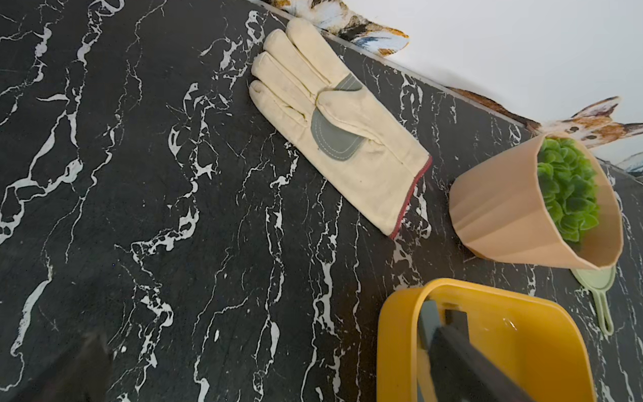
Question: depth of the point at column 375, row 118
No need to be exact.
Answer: 43 cm.

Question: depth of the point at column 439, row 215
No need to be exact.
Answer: 47 cm.

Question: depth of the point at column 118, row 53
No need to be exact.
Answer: 29 cm.

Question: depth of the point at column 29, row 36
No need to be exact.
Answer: 26 cm.

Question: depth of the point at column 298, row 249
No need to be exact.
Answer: 35 cm.

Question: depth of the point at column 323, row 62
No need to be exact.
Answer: 40 cm.

